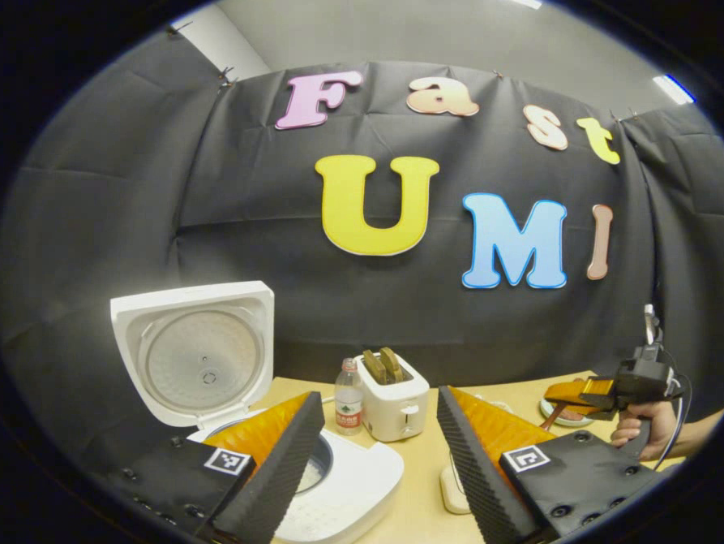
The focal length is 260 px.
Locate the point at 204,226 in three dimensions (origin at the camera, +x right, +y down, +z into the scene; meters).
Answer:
(-0.535, -0.181, 0.751)

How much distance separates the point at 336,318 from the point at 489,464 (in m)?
0.731

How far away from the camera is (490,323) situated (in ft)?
2.412

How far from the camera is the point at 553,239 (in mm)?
687

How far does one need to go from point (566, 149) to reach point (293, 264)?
109.5 cm

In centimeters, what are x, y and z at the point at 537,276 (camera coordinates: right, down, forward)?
(57.4, 1.0, 70.6)

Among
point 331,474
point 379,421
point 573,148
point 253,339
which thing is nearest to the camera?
point 331,474

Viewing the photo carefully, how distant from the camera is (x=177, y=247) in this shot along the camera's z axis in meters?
0.735

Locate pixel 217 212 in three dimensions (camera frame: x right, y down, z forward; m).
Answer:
(-0.483, -0.229, 0.747)

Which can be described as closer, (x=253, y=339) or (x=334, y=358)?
(x=253, y=339)

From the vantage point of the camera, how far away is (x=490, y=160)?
0.682 m

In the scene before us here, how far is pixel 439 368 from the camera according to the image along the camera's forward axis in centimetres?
76.8

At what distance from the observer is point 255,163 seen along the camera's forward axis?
731 mm

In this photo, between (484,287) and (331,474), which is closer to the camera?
(331,474)

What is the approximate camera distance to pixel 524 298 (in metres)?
0.717

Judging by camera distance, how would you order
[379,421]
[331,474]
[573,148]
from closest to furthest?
[331,474] → [379,421] → [573,148]

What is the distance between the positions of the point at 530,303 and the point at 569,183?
1.733 feet

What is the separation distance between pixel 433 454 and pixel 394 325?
0.440 metres

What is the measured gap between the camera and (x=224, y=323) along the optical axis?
1.083 ft

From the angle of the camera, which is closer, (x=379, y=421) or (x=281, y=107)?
(x=379, y=421)

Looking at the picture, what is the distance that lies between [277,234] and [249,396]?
0.528 meters

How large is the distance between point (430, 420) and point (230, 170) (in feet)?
3.526

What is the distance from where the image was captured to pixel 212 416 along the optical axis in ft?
1.049
